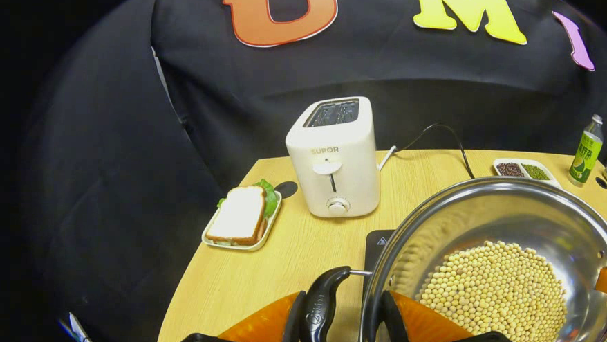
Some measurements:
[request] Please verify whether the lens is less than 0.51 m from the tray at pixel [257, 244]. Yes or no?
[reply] Yes.
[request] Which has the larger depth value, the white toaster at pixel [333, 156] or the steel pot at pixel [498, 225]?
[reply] white toaster
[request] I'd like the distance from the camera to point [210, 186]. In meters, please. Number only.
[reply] 0.69
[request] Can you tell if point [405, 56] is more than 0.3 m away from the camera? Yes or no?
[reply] Yes.
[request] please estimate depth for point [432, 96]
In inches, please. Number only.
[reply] 17
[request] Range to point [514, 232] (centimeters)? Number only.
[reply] 14
